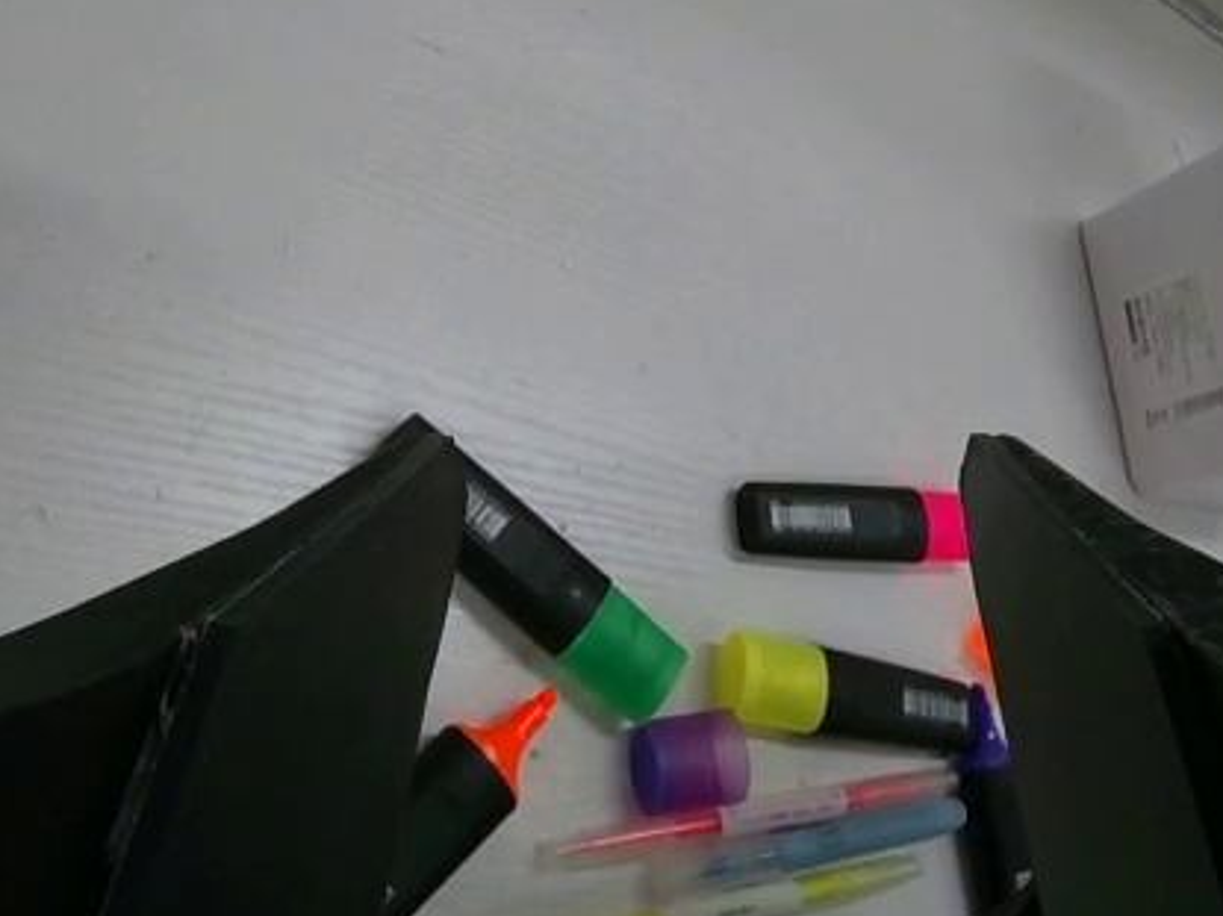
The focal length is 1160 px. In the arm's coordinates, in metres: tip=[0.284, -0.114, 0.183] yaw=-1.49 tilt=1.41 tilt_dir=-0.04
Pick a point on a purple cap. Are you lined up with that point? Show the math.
Purple cap: pixel (691, 764)
Going straight down, the gripper lands at: (278, 673)
Offset right in the image ≈ 0.112 m
Offset up in the image ≈ -0.013 m
Image right, in the arm's axes = (cos(yaw), sin(yaw)) = (cos(-1.49), sin(-1.49)) = (0.081, -0.997)
Image up, in the arm's axes = (-sin(yaw), cos(yaw)) = (0.997, 0.081)
Move = offset right * image right + offset up * image up = 0.112 * (0.081, -0.997) + (-0.013) * (0.997, 0.081) = (-0.004, -0.113) m
New position = tip + move = (0.284, -0.114) + (-0.004, -0.113) = (0.280, -0.227) m
Distance to move = sqrt((-0.004)^2 + (-0.113)^2) = 0.113 m
Lined up (within 0.02 m)? 0.113 >= 0.02, so no
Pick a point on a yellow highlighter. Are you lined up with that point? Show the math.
Yellow highlighter: pixel (750, 905)
Going straight down, the gripper lands at: (278, 673)
Offset right in the image ≈ 0.144 m
Offset up in the image ≈ -0.049 m
Image right, in the arm's axes = (cos(yaw), sin(yaw)) = (cos(-1.49), sin(-1.49)) = (0.081, -0.997)
Image up, in the arm's axes = (-sin(yaw), cos(yaw)) = (0.997, 0.081)
Move = offset right * image right + offset up * image up = 0.144 * (0.081, -0.997) + (-0.049) * (0.997, 0.081) = (-0.037, -0.148) m
New position = tip + move = (0.284, -0.114) + (-0.037, -0.148) = (0.247, -0.262) m
Distance to move = sqrt((-0.037)^2 + (-0.148)^2) = 0.153 m
Lined up (within 0.02 m)? 0.153 >= 0.02, so no
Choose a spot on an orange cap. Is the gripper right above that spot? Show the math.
Orange cap: pixel (499, 740)
Going straight down, the gripper lands at: (278, 673)
Offset right in the image ≈ 0.053 m
Offset up in the image ≈ -0.012 m
Image right, in the arm's axes = (cos(yaw), sin(yaw)) = (cos(-1.49), sin(-1.49)) = (0.081, -0.997)
Image up, in the arm's axes = (-sin(yaw), cos(yaw)) = (0.997, 0.081)
Move = offset right * image right + offset up * image up = 0.053 * (0.081, -0.997) + (-0.012) * (0.997, 0.081) = (-0.008, -0.054) m
New position = tip + move = (0.284, -0.114) + (-0.008, -0.054) = (0.276, -0.168) m
Distance to move = sqrt((-0.008)^2 + (-0.054)^2) = 0.055 m
Lined up (within 0.02 m)? 0.055 >= 0.02, so no
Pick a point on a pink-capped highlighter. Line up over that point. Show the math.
Pink-capped highlighter: pixel (788, 519)
Going straight down, the gripper lands at: (278, 673)
Offset right in the image ≈ 0.148 m
Offset up in the image ≈ 0.064 m
Image right, in the arm's axes = (cos(yaw), sin(yaw)) = (cos(-1.49), sin(-1.49)) = (0.081, -0.997)
Image up, in the arm's axes = (-sin(yaw), cos(yaw)) = (0.997, 0.081)
Move = offset right * image right + offset up * image up = 0.148 * (0.081, -0.997) + 0.064 * (0.997, 0.081) = (0.076, -0.142) m
New position = tip + move = (0.284, -0.114) + (0.076, -0.142) = (0.360, -0.256) m
Distance to move = sqrt(0.076^2 + (-0.142)^2) = 0.161 m
Lined up before the move (within 0.02 m)? 0.161 >= 0.02, so no
